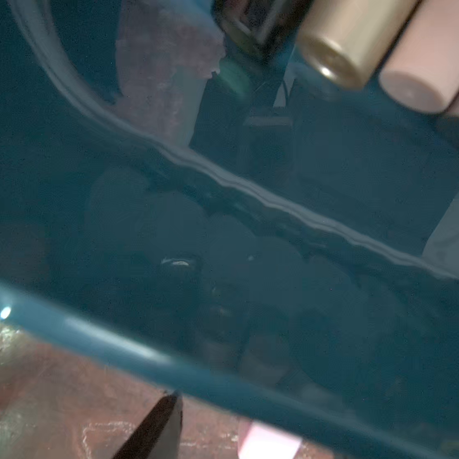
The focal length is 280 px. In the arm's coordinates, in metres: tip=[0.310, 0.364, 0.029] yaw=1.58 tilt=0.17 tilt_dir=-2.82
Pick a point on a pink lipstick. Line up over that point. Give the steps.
Pink lipstick: at (267, 448)
Going straight down, the gripper lands at: (257, 367)
Offset right in the picture ≈ 0.005 m
Offset up in the picture ≈ -0.019 m
Picture right, in the arm's axes = (cos(yaw), sin(yaw)) = (cos(1.58), sin(1.58)) = (-0.009, 1.000)
Picture up, in the arm's axes = (-sin(yaw), cos(yaw)) = (-1.000, -0.009)
Move = offset right × picture right + offset up × picture up = 0.005 × (-0.009, 1.000) + (-0.019) × (-1.000, -0.009) = (0.019, 0.005) m
Target = tip + move = (0.310, 0.364) + (0.019, 0.005) = (0.329, 0.369) m
Distance to move = √(0.019² + 0.005²) = 0.01965 m
Lined up before moving (within 0.02 m)? 0.01965 < 0.02, so yes
